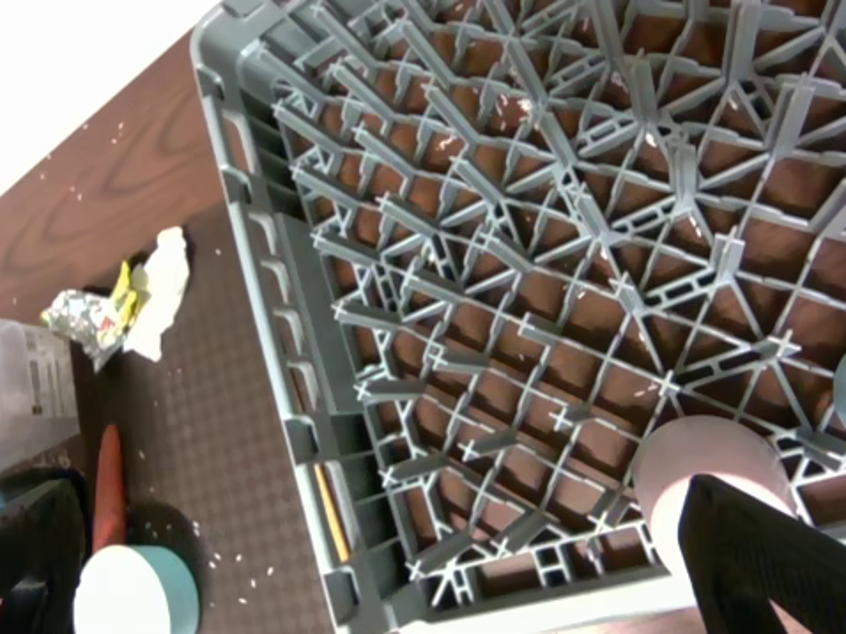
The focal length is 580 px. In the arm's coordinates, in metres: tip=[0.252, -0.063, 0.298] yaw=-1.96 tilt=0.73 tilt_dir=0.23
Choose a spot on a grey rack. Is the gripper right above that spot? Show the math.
Grey rack: pixel (843, 64)
Spot straight below the gripper: (613, 434)
Offset right in the picture ≈ 0.132 m
Offset up in the picture ≈ 0.205 m
Picture right, in the arm's axes = (cos(yaw), sin(yaw)) = (cos(-1.96), sin(-1.96)) = (-0.379, -0.925)
Picture up, in the arm's axes = (-sin(yaw), cos(yaw)) = (0.925, -0.379)
Move = offset right * picture right + offset up * picture up = 0.132 * (-0.379, -0.925) + 0.205 * (0.925, -0.379) = (0.140, -0.200) m
Target = tip + move = (0.252, -0.063) + (0.140, -0.200) = (0.392, -0.263) m
Distance to move = sqrt(0.140^2 + (-0.200)^2) = 0.244 m
Lined up (within 0.02 m)? 0.244 >= 0.02, so no
